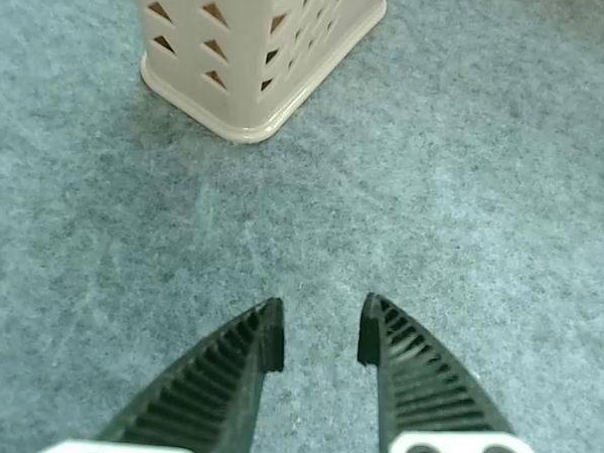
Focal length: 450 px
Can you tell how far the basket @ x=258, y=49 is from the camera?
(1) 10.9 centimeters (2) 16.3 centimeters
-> (2) 16.3 centimeters
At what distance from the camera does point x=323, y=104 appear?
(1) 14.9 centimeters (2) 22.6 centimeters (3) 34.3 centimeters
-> (2) 22.6 centimeters
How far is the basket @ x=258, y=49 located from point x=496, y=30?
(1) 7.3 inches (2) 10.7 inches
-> (1) 7.3 inches
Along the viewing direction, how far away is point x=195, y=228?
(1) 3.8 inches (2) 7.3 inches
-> (2) 7.3 inches
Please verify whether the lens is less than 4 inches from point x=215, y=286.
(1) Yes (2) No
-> (2) No
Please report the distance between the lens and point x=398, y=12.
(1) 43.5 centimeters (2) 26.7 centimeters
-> (2) 26.7 centimeters
